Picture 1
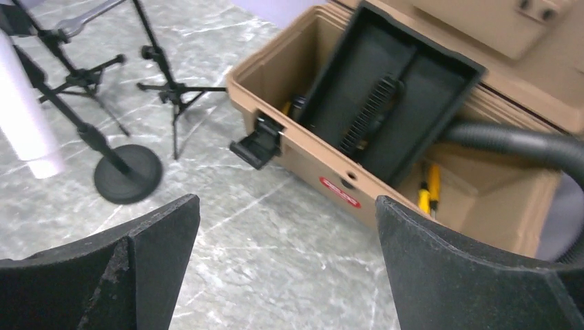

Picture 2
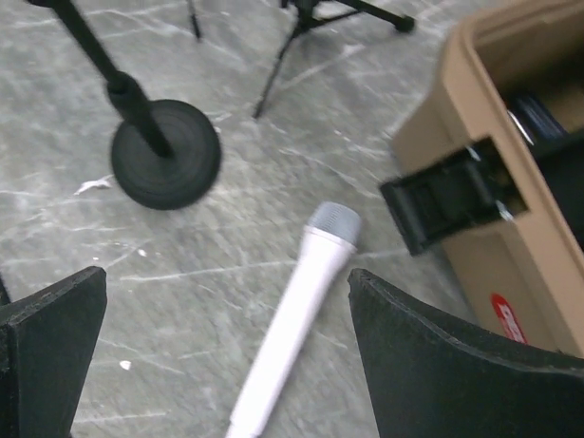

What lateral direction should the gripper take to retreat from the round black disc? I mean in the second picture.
right
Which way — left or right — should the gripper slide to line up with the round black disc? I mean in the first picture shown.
left
